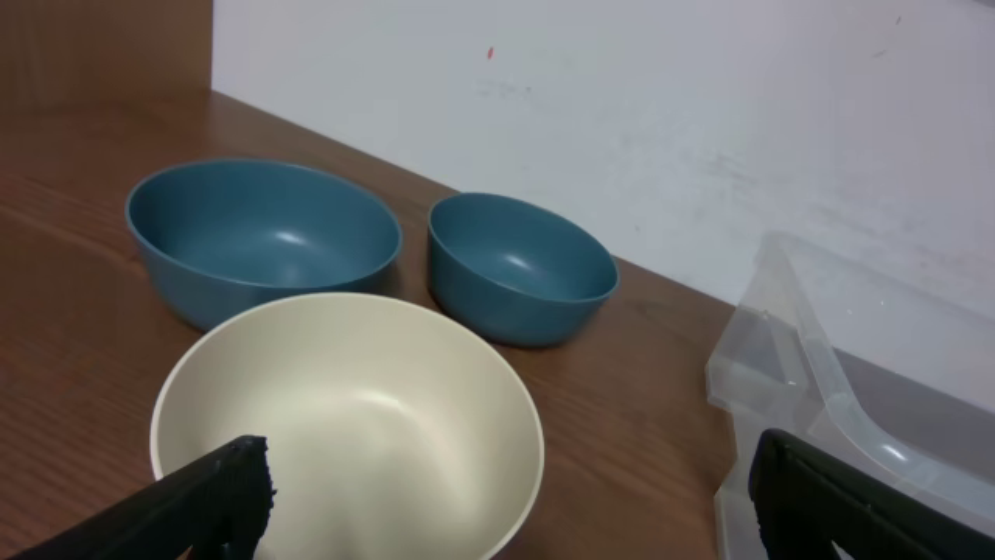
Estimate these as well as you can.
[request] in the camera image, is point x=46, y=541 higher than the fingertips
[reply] no
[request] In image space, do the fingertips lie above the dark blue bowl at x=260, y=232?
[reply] no
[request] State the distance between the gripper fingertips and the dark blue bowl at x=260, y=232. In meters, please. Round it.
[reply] 0.37
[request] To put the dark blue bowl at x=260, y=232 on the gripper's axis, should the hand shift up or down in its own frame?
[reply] down
